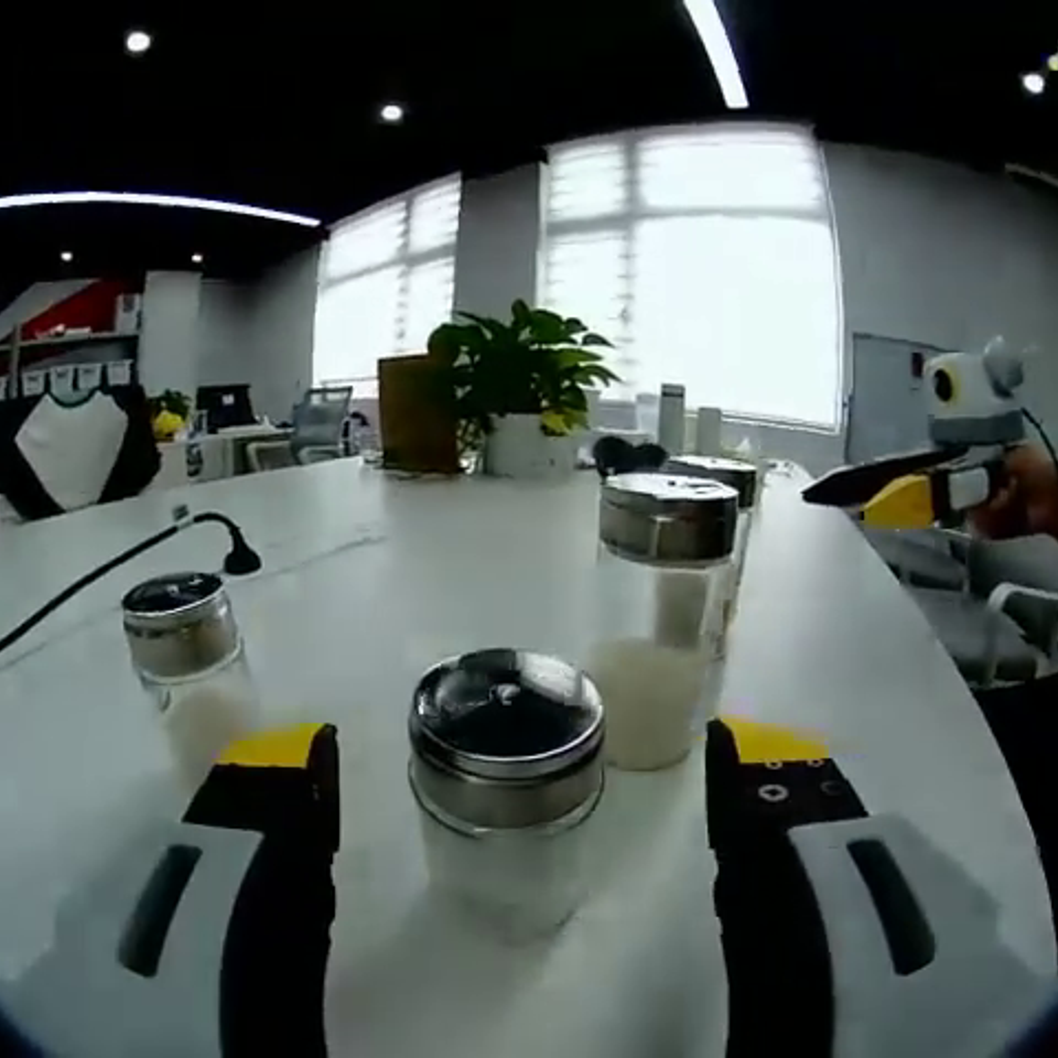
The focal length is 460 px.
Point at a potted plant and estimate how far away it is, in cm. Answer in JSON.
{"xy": [519, 373], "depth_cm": 85.1}
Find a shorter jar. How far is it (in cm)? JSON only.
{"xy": [181, 629], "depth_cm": 11.3}
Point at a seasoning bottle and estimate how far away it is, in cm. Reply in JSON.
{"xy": [666, 523], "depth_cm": 14.7}
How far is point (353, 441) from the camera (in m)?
2.62
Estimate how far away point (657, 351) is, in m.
2.25
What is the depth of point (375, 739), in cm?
18.8
